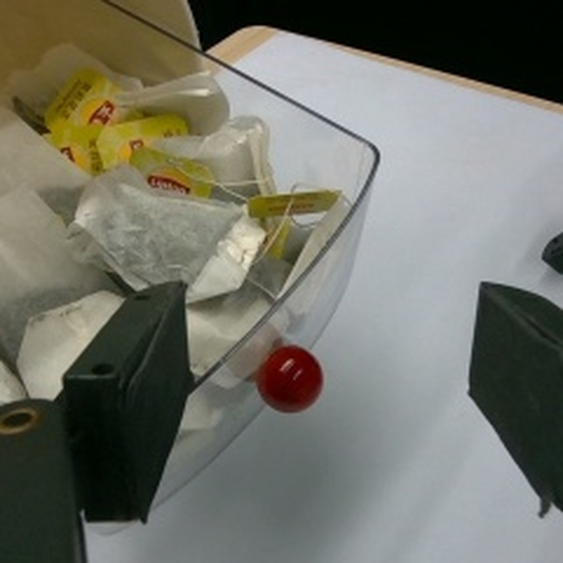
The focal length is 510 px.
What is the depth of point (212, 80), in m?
0.159
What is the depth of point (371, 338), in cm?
28.1
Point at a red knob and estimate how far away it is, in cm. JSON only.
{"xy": [289, 378], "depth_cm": 12.8}
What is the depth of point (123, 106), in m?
0.183
